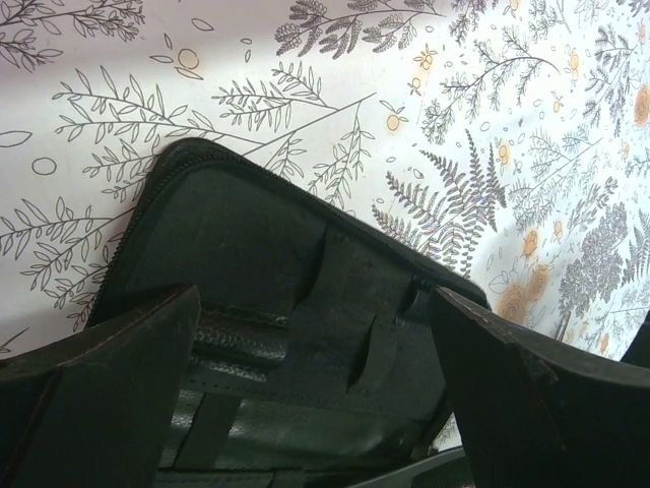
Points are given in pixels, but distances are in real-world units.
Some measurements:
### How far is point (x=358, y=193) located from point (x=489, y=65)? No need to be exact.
approximately 13 cm

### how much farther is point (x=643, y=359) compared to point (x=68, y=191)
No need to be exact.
approximately 10 cm

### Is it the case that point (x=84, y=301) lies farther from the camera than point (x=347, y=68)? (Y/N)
N

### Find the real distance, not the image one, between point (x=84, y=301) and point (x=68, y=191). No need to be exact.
approximately 4 cm

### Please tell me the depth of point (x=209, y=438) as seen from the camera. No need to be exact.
approximately 17 cm

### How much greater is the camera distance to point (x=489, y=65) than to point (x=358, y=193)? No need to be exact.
approximately 5 cm

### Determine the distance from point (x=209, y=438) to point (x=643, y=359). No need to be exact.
approximately 25 cm

